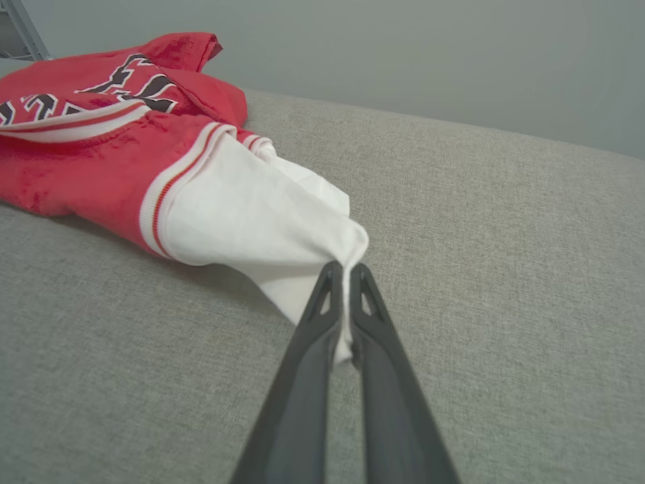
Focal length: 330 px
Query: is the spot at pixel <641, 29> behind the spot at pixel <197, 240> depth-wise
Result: Yes.
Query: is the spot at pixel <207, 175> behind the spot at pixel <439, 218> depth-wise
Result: No.
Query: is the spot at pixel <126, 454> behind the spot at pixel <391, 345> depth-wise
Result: Yes.
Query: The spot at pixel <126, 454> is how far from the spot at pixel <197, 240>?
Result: 3.4 in.
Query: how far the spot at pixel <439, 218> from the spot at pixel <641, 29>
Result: 16.5 in.
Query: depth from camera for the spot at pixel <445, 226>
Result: 8.1 in.
